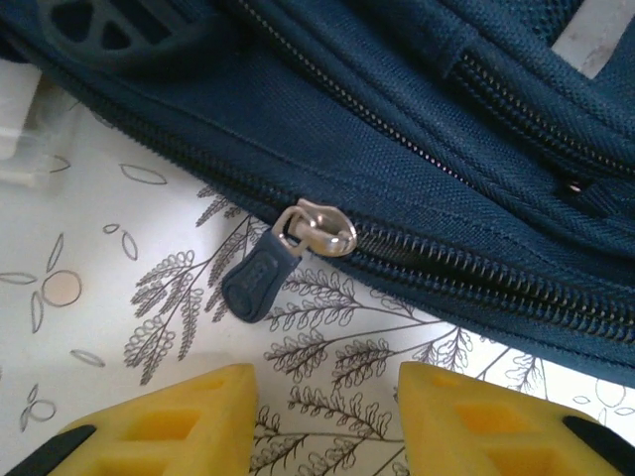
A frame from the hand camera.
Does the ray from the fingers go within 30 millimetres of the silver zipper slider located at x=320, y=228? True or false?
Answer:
false
